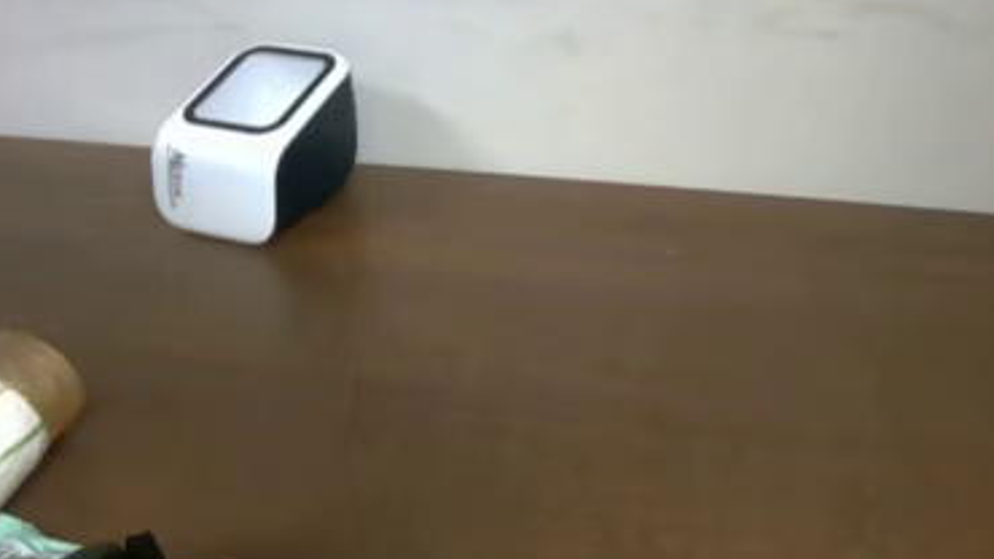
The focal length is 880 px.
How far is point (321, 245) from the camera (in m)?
0.54
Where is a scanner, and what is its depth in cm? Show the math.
Location: (261, 141)
Edges: (154, 145), (355, 145)
Size in pixels = 355 - 154 = 201 px
Physical size ~ 12.5 cm
Distance = focal length * physical size / size in pixels = 880 * 12.5 / 201 = 54.7 cm
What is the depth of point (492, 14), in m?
0.59
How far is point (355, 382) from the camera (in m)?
0.41
